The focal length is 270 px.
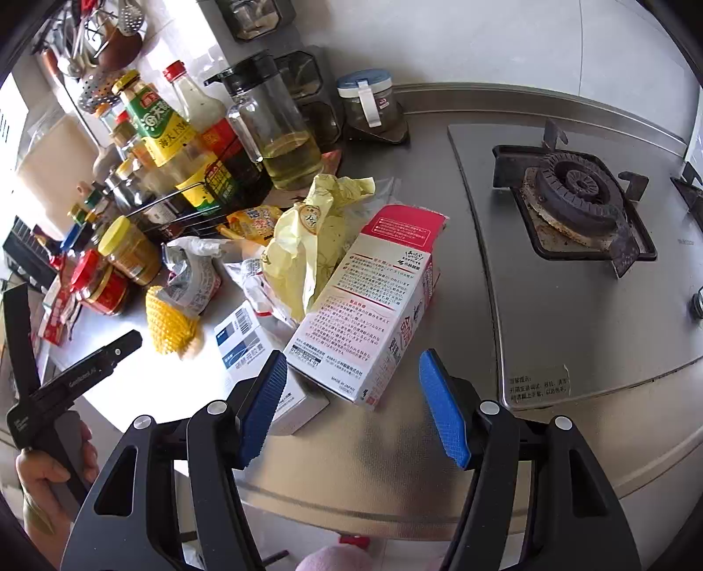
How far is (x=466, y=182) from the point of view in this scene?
271mm

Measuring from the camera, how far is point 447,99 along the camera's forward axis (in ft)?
1.22

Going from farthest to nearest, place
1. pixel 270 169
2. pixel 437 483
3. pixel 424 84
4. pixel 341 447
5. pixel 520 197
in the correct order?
pixel 424 84
pixel 270 169
pixel 520 197
pixel 341 447
pixel 437 483

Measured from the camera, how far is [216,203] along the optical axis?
303 mm

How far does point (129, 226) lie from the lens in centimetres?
30.2

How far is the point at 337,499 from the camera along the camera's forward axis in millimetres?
156

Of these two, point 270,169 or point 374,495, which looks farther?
point 270,169

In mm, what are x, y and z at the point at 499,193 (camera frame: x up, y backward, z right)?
(105, -251, 162)

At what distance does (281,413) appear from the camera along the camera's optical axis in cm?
15.8

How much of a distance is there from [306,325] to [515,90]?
522mm

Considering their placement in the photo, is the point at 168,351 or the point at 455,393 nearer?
the point at 455,393

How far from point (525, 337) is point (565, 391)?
55mm

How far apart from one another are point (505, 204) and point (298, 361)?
24.8 centimetres

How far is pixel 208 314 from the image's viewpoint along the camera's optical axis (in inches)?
11.10

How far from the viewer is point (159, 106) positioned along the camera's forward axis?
192mm

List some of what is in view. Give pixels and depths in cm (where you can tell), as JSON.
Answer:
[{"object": "gas burner", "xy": [580, 193]}, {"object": "red-and-white carton", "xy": [374, 299], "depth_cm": 16.9}, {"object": "oil jug", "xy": [281, 132], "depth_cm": 27.5}, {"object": "blue-and-white box", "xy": [246, 334], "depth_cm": 19.8}, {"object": "crumpled yellow bag", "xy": [317, 237], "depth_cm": 14.9}]

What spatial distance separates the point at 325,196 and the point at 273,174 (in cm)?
18.8

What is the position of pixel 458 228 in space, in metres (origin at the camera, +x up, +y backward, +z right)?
(0.061, -0.252, 0.108)
